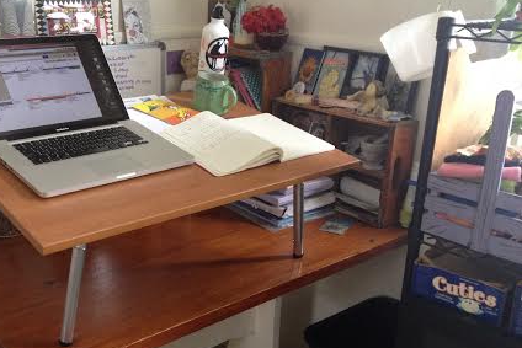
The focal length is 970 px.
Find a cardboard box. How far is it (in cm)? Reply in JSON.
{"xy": [465, 285], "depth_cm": 206.0}
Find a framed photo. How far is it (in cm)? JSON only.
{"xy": [75, 16], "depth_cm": 245.9}
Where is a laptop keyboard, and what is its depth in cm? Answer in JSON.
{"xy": [78, 144], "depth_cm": 211.1}
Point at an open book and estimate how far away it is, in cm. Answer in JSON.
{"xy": [241, 142], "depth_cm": 214.8}
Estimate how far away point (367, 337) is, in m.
2.587
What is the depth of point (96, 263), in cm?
229.1
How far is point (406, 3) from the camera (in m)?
2.406
